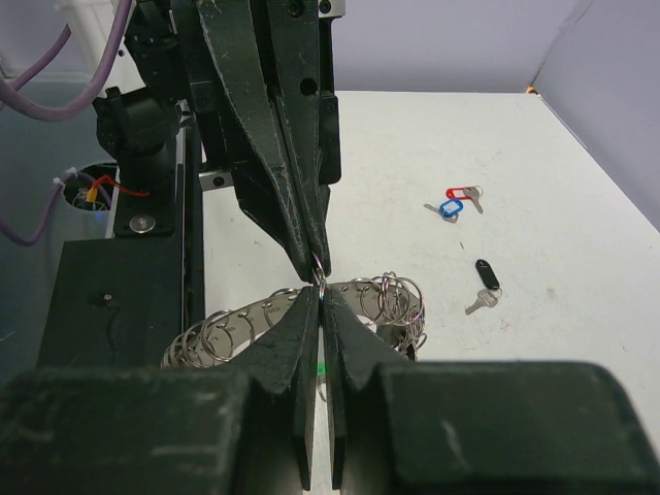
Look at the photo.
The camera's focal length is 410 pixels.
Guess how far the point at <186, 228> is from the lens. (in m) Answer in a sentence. The point at <186, 228> lies at roughly 0.520 metres from the camera.
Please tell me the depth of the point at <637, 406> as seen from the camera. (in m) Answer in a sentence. Along the camera's viewing axis, the point at <637, 406> is 0.448 metres out.
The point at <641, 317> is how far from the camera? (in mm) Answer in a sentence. Relative to the camera, the point at <641, 317> sits at a depth of 530 millimetres.
